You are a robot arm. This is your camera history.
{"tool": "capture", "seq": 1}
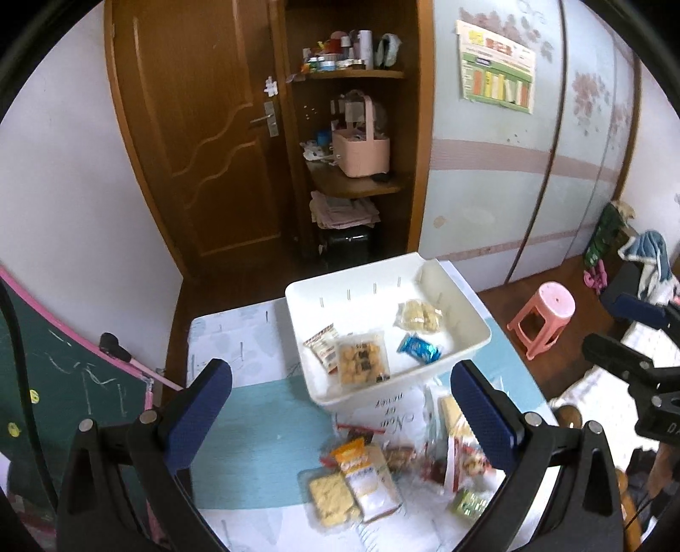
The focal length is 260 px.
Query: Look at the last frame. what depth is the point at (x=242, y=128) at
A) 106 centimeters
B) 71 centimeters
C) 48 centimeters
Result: A) 106 centimeters
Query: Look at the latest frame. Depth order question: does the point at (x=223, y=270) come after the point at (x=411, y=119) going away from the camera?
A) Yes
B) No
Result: A) Yes
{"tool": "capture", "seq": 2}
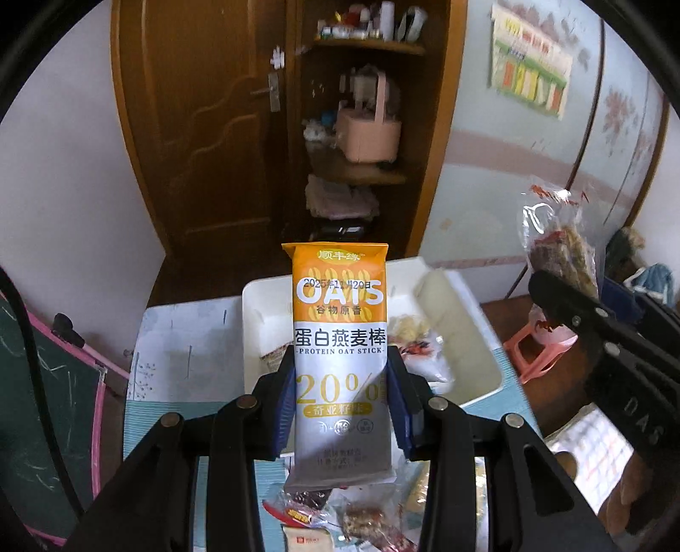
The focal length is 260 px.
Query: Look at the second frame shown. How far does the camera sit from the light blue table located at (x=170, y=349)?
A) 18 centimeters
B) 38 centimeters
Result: B) 38 centimeters
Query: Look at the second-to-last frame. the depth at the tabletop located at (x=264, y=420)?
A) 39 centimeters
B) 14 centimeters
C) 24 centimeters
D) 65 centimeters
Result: A) 39 centimeters
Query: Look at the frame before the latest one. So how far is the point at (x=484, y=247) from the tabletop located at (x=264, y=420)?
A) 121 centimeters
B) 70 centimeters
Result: A) 121 centimeters
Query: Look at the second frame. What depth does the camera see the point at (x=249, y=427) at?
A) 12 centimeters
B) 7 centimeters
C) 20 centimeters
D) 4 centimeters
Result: B) 7 centimeters
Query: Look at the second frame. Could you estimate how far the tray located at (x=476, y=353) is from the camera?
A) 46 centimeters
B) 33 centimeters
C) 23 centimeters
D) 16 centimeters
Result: B) 33 centimeters
